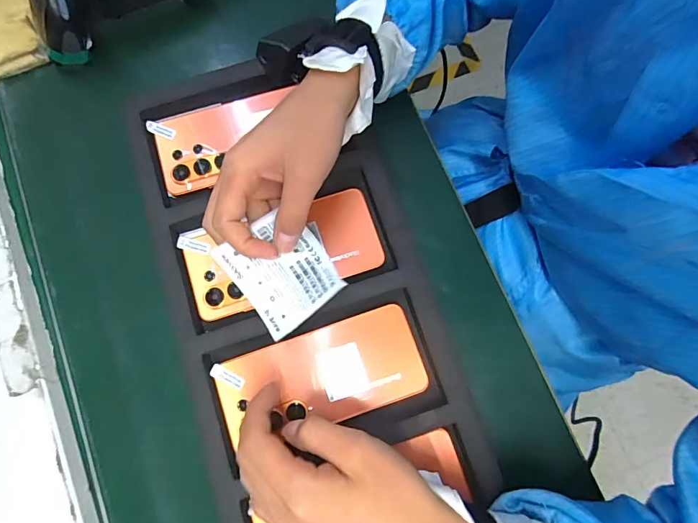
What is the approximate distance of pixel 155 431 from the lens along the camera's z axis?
0.361 meters

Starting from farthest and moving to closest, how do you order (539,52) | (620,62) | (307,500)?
(539,52), (620,62), (307,500)

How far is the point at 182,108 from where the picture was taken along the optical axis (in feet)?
1.323

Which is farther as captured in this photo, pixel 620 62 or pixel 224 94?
pixel 224 94

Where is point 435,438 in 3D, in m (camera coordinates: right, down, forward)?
(0.070, 0.144, 0.347)

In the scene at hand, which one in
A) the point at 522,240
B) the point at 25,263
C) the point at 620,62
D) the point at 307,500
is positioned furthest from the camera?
the point at 522,240

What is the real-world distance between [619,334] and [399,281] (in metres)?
0.186

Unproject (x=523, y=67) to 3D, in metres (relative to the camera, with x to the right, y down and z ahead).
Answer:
(0.148, -0.165, 0.357)

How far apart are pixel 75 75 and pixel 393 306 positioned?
0.399 meters

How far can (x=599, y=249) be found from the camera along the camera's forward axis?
31.9 centimetres

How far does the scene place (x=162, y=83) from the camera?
0.466 meters

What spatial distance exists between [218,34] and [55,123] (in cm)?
20.0

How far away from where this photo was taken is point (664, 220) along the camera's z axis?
0.804 ft

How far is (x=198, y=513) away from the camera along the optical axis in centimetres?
35.3

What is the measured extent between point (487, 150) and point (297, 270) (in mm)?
281

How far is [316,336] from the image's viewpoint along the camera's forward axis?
1.184 feet

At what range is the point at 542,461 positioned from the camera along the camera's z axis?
36.6 centimetres

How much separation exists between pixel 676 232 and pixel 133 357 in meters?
0.413

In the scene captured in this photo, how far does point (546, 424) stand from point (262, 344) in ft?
0.850

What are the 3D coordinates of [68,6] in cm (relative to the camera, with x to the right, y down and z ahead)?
(-25.7, -23.3, 37.0)

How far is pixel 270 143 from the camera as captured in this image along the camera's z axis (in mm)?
284

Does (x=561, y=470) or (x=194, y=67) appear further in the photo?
(x=194, y=67)
